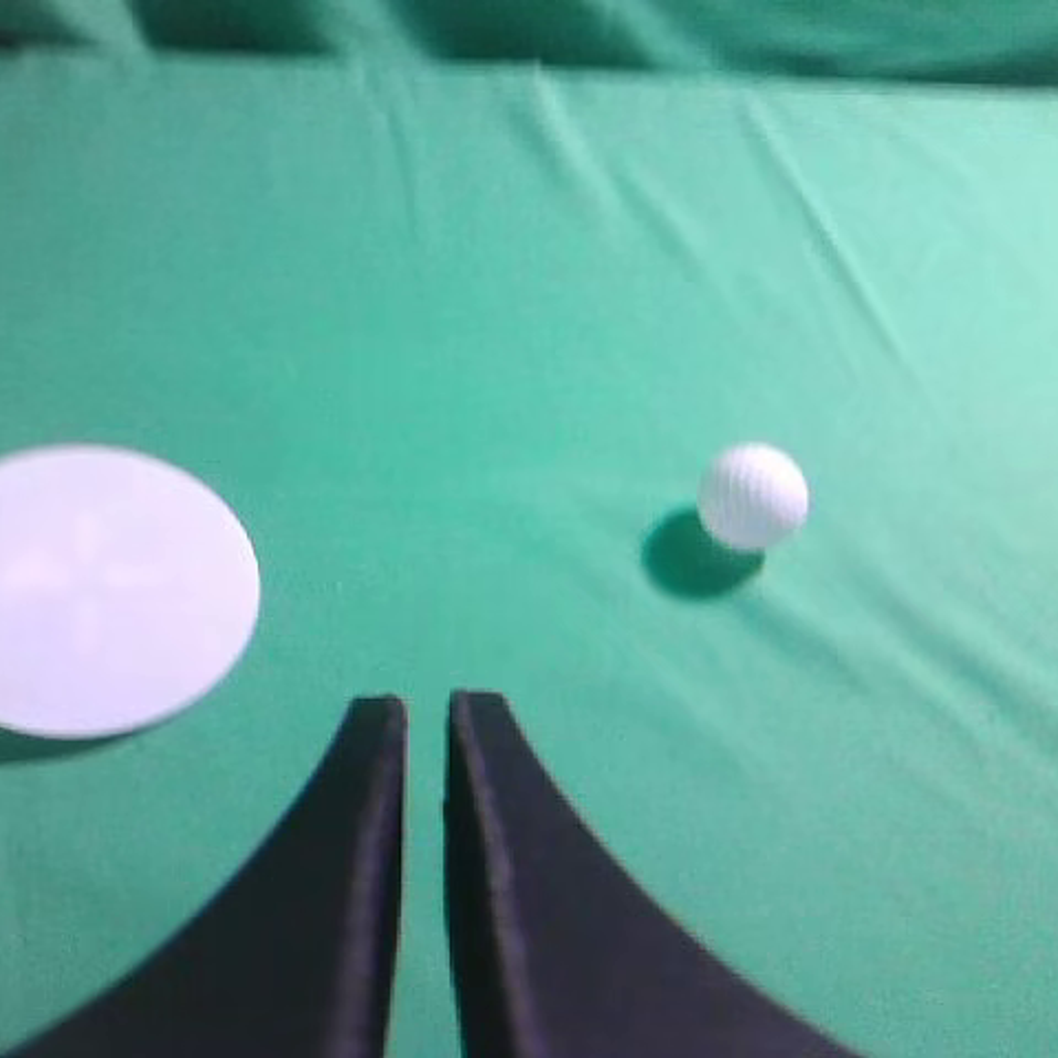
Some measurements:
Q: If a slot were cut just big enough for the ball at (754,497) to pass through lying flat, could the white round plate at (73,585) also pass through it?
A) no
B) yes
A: A
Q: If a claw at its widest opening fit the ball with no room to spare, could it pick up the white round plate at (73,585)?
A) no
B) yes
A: A
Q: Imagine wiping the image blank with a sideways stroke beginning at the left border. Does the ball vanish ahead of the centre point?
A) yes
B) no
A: B
